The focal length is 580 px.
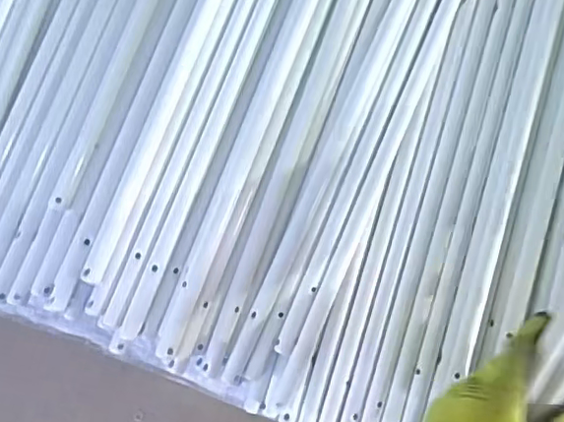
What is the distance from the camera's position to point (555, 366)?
38.8 cm

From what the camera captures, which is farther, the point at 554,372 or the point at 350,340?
the point at 350,340

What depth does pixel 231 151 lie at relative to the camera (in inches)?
19.51

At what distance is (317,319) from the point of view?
19.48 inches

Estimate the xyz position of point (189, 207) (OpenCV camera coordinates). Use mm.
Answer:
(-77, -3, 489)

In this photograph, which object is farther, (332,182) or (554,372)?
(332,182)

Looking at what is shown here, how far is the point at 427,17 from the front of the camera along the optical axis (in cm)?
52.2

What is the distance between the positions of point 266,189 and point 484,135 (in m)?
0.204

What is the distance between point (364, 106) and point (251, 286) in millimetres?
188

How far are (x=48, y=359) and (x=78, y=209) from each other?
0.163m

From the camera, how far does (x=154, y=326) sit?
18.93 inches

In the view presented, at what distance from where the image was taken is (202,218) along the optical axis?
0.489m

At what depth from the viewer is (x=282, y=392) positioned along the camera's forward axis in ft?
1.599

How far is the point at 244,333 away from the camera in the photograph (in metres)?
0.492

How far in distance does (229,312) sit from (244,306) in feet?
0.044

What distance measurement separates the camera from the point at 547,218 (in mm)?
481

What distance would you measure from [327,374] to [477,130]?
257mm

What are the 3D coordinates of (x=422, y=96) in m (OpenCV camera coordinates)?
(0.129, -0.104, 0.520)

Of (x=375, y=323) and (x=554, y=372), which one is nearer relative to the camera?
(x=554, y=372)

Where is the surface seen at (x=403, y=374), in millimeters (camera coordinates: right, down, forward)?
(105, 142, 492)

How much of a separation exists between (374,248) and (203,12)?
10.03 inches
